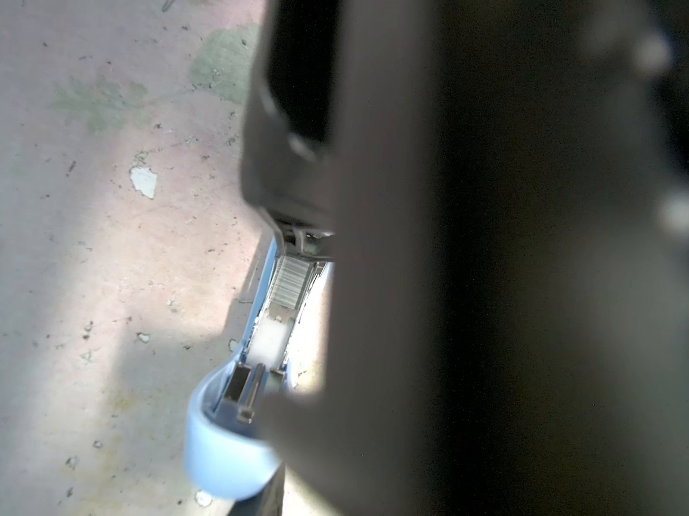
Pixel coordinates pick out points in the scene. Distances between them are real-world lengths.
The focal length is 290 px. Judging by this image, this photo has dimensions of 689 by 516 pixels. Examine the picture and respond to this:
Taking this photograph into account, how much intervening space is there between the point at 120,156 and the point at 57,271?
4.9 centimetres

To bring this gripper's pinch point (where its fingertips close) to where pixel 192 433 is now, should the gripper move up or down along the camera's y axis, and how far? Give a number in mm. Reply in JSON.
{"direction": "up", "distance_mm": 17}

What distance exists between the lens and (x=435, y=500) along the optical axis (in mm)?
20

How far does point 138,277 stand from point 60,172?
0.152ft

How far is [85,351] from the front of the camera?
108mm

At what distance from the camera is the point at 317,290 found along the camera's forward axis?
0.114 metres

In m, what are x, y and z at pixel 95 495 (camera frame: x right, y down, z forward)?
(-0.101, 0.090, 0.106)

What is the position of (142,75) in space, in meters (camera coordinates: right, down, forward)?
(-0.082, -0.069, 0.119)

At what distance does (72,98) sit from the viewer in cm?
11.2

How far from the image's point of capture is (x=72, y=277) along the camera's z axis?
0.356 ft

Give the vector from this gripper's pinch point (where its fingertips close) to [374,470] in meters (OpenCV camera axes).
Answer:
(0.008, -0.042, -0.067)

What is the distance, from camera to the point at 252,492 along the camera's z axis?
0.068 metres

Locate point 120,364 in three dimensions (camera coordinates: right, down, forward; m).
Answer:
(-0.091, 0.041, 0.111)

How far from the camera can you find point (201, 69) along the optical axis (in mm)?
125

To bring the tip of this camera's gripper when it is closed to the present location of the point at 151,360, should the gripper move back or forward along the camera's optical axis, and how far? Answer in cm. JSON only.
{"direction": "forward", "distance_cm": 2.4}

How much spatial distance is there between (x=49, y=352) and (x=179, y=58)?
4.80 inches

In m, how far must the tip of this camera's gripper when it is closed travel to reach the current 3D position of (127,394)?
0.087

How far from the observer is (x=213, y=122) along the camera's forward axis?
0.126m

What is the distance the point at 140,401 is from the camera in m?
0.112

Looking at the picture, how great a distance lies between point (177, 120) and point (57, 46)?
0.047 meters

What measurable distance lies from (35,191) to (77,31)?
6.0cm

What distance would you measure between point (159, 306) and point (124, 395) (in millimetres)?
36
